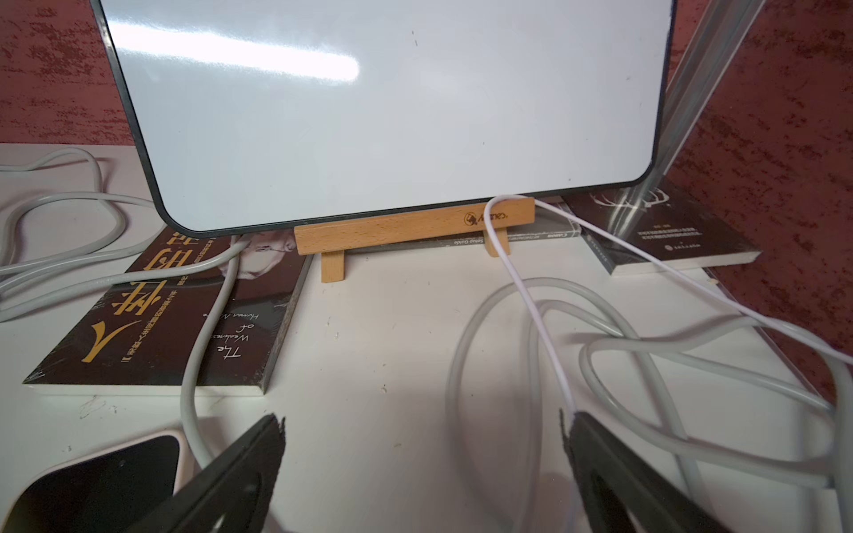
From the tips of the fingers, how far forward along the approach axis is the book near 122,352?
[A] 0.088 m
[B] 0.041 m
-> A
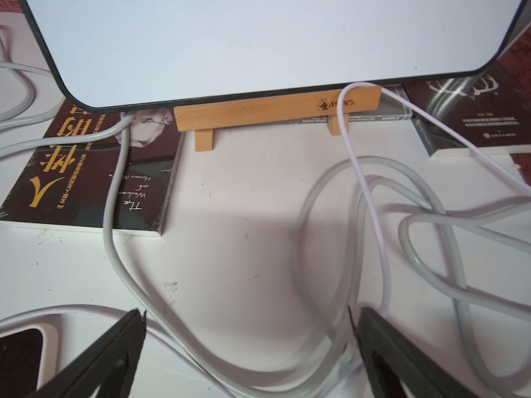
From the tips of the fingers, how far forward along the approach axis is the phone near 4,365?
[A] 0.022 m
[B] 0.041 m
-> A
